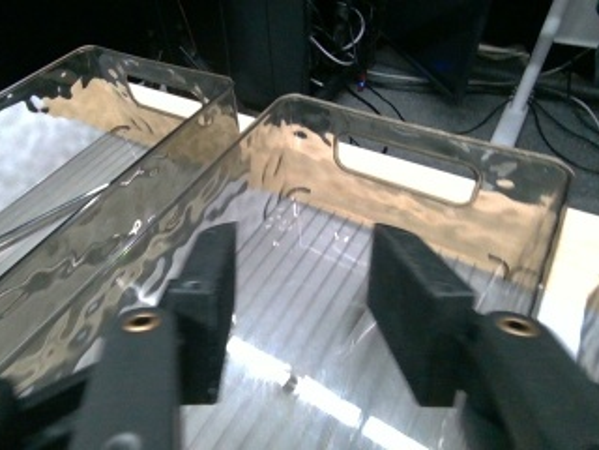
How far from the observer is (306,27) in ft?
3.909

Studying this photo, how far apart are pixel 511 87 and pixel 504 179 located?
5.196ft

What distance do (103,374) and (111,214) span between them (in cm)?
16.4

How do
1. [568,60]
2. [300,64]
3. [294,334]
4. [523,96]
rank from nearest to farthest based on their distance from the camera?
[294,334] → [300,64] → [523,96] → [568,60]

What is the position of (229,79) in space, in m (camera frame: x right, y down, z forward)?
(-0.045, -0.093, 0.259)

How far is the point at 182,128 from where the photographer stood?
227 mm

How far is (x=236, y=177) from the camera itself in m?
0.233

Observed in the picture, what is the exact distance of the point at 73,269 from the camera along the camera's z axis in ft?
0.630

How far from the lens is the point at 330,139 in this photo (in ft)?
0.824

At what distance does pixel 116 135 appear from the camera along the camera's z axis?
1.155ft

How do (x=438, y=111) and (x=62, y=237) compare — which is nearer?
(x=62, y=237)

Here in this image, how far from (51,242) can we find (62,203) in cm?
14.2

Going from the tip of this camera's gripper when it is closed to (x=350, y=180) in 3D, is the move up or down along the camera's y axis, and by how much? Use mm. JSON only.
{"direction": "up", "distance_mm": 35}

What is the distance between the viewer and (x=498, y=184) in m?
0.214

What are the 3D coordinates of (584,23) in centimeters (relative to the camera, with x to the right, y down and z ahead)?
(80.1, -56.8, 121.6)

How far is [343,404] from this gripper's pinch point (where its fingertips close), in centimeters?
11.8

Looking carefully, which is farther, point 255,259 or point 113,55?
point 113,55

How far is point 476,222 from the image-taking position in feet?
0.778

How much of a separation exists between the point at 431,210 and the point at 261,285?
0.111 m

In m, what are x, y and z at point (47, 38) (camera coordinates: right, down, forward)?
(-0.612, -0.454, 0.934)

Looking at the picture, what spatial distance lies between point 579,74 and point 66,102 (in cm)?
177.4

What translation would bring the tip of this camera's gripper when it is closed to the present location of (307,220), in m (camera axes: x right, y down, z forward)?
(0.006, -0.010, 0.164)

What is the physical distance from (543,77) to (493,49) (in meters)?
0.275

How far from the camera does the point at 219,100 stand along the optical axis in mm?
249

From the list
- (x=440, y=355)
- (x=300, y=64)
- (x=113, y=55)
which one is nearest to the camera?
(x=440, y=355)

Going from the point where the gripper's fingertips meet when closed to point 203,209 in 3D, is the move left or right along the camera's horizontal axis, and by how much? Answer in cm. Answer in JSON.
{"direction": "left", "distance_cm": 5.1}
